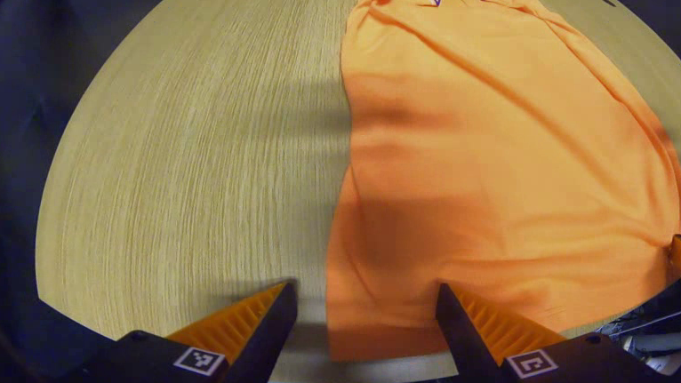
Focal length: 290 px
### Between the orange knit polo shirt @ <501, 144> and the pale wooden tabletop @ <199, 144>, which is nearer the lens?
orange knit polo shirt

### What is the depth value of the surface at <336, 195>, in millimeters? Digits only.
172

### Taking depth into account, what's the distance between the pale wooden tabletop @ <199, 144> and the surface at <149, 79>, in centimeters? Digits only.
15.2

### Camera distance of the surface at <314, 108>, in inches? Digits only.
7.8

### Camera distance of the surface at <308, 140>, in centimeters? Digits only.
18.8

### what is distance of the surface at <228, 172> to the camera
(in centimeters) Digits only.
18.6

